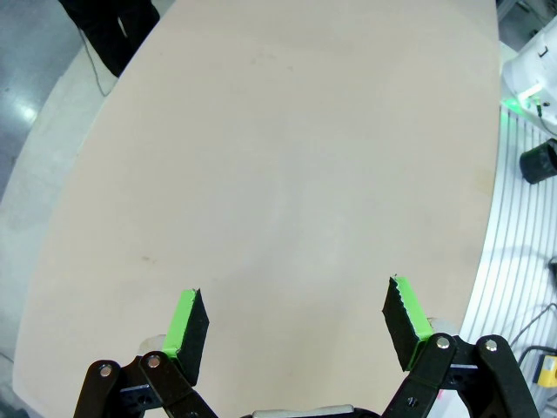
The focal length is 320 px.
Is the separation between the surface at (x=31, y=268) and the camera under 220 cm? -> yes
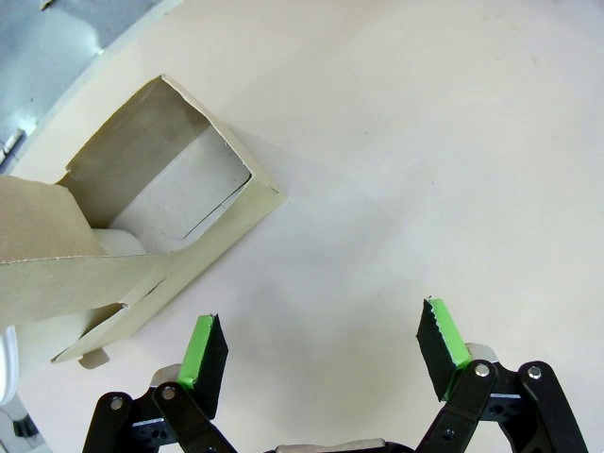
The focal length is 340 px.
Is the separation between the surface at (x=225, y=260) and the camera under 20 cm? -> no
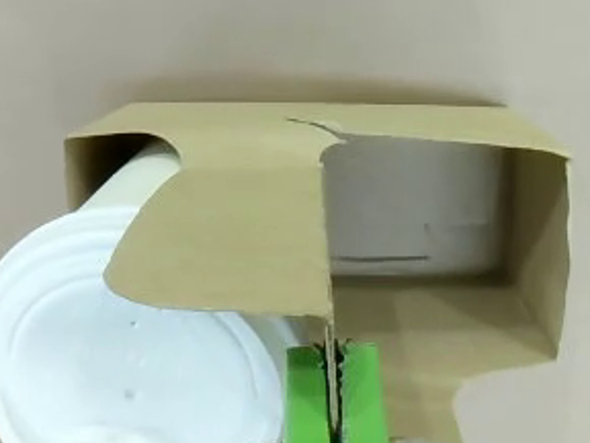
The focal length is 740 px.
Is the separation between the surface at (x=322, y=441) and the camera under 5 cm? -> no
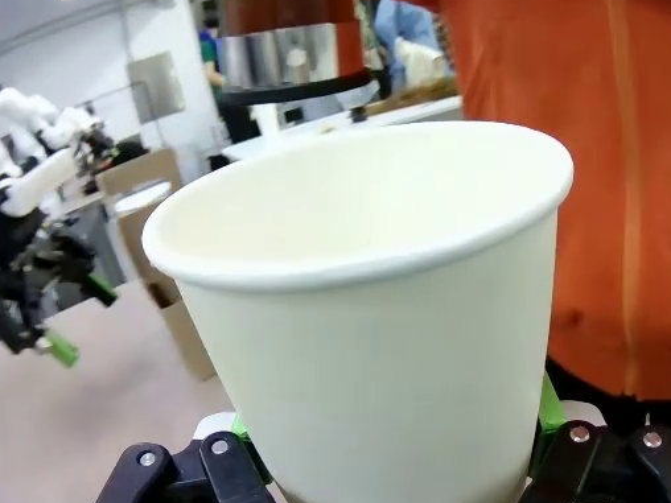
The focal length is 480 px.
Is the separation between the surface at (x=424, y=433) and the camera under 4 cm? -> no
